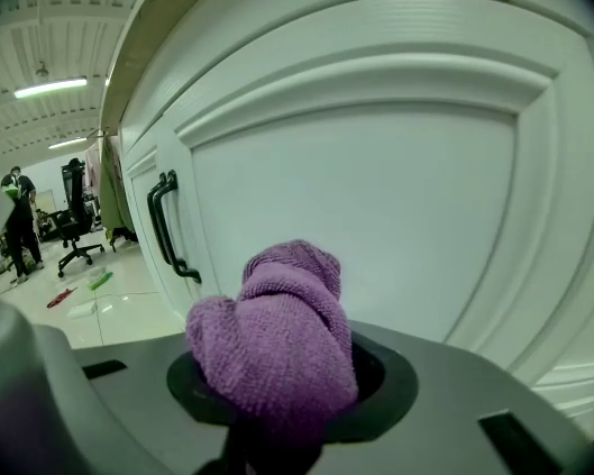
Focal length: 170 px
Quick one: depth of pixel x=398, y=264?
a) 18.7 centimeters
b) 9.4 centimeters
c) 13.3 centimeters
d) 6.7 centimeters
=> d
I want to know how far pixel x=271, y=193 is from the purple terry cloth at x=276, y=328.
a) 12.3 centimeters
b) 3.4 centimeters
c) 1.8 centimeters
d) 6.5 centimeters
=> d
Who's farther from the camera here, pixel x=279, y=200 or the purple terry cloth at x=276, y=328?
a) the purple terry cloth at x=276, y=328
b) pixel x=279, y=200
=> b
Pixel x=393, y=252 and pixel x=282, y=117: distance?
a) 13.6 centimeters
b) 40.6 centimeters
c) 7.8 centimeters
d) 23.4 centimeters
=> c
Compare pixel x=323, y=272 with pixel x=282, y=117: which one is closer to the camera?
a) pixel x=282, y=117
b) pixel x=323, y=272
=> a
Let me know the depth of pixel x=393, y=252.
a) 6.6 centimeters
b) 11.5 centimeters
c) 3.8 centimeters
=> a
Guess how far pixel x=271, y=193 is from the lens.
a) 4.9 centimeters
b) 8.8 centimeters
c) 2.7 centimeters
=> b
